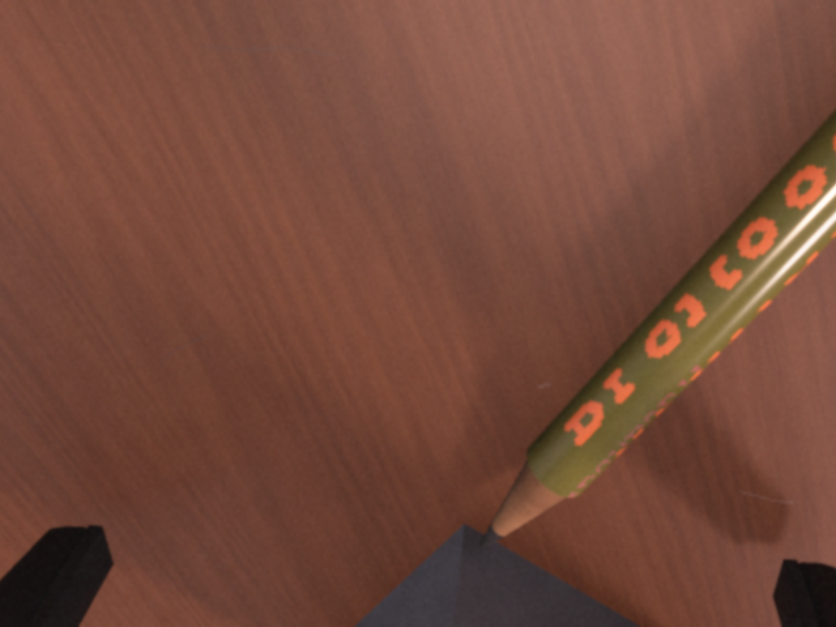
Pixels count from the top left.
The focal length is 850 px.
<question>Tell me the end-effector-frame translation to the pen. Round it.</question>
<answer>right 0.04 m, up 0.06 m, back 0.00 m</answer>
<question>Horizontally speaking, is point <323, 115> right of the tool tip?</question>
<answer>no</answer>
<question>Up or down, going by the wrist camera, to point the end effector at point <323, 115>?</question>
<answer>up</answer>
